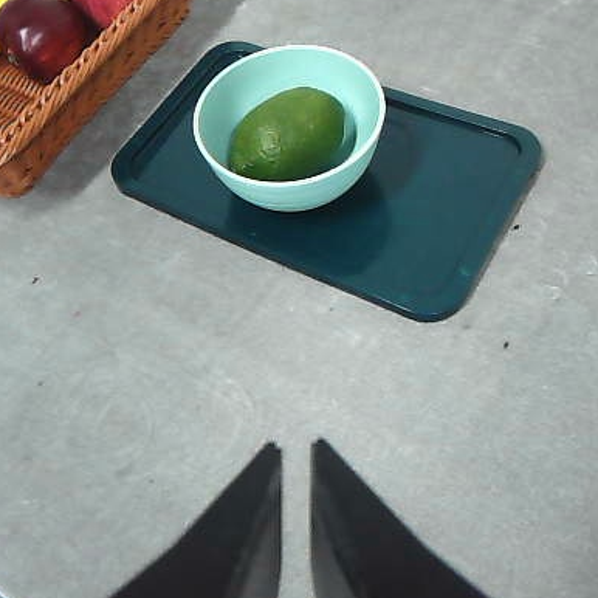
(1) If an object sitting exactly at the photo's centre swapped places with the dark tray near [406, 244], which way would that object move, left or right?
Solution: right
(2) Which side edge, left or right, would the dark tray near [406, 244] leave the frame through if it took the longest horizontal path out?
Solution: left
